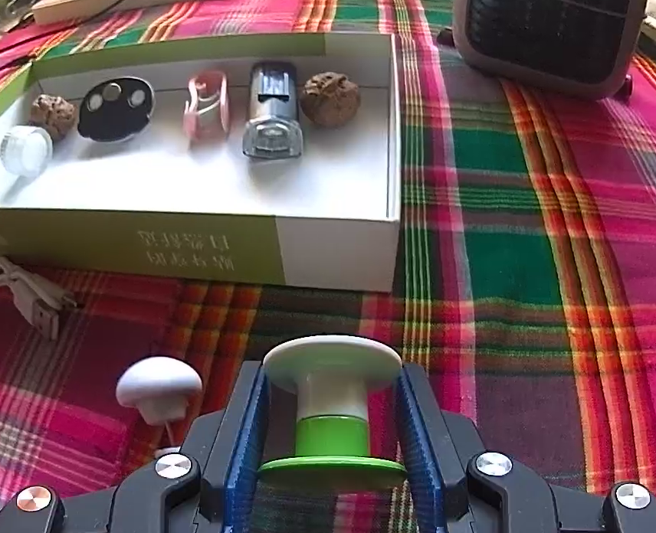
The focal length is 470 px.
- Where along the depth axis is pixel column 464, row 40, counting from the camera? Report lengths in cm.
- approximately 26 cm
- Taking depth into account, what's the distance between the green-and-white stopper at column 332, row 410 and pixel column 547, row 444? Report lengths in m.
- approximately 0.08 m
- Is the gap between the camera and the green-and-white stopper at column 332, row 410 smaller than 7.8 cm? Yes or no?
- no
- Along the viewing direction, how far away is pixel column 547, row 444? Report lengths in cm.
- approximately 13 cm
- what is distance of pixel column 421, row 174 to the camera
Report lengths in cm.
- approximately 21 cm
